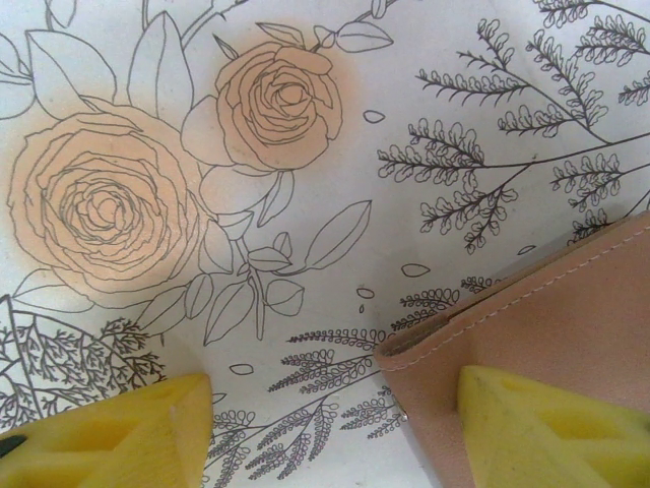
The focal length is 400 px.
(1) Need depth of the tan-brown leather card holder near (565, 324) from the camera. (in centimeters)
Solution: Depth: 9.3 cm.
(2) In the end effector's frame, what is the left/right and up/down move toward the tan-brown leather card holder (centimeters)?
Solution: It needs 5.4 cm right and 1.4 cm up.
